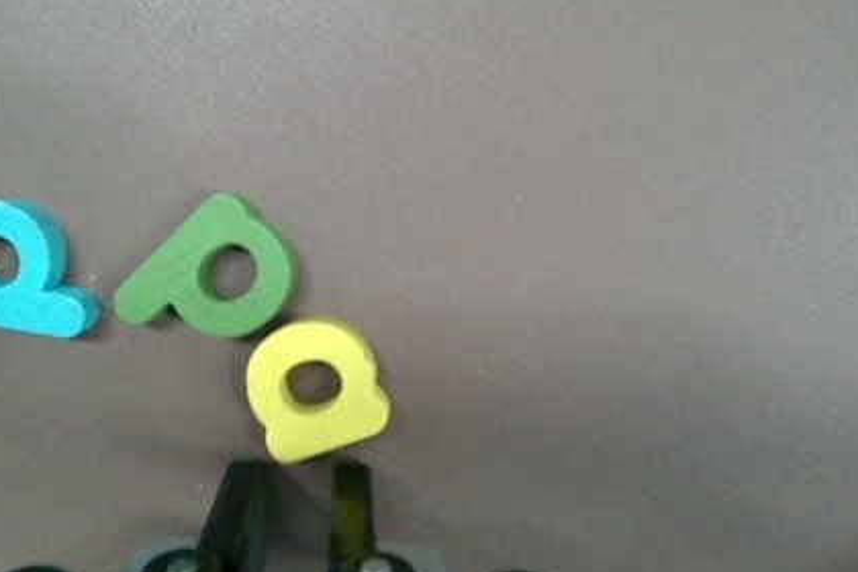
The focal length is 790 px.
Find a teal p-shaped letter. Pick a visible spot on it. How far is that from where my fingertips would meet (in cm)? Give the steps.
Where the fingertips would meet: pixel (300, 513), depth ~ 16.4 cm
Teal p-shaped letter: pixel (31, 303), depth ~ 15.1 cm
Forward = object depth - fingertip depth = 15.1 - 16.4 = -1.3 cm
Right of the fingertips ~ -5.1 cm
Down from the fingertips ~ -4.5 cm
Straight-line distance = sqrt(forward**2 + right**2 + down**2) = sqrt((-1.3)**2 + (-5.1)**2 + (-4.5)**2) = 6.9 cm
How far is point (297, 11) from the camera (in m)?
0.154
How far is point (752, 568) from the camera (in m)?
0.156
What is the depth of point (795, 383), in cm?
15.3
